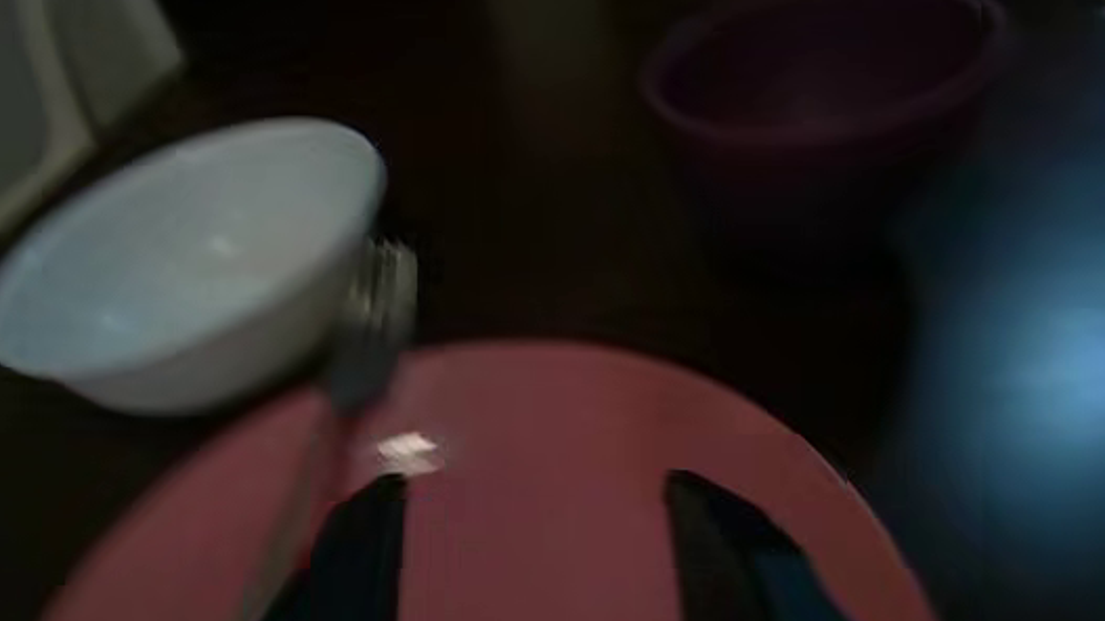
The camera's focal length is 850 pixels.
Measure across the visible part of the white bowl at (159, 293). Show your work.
Real size ~ 14.0 cm
Edge pixels: (20, 370), (383, 172)
Size in the image = sqrt((383 - 20)**2 + (370 - 172)**2) = 413 px
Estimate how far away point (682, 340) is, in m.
0.256
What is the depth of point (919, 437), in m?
0.209
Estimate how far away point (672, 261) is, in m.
0.288
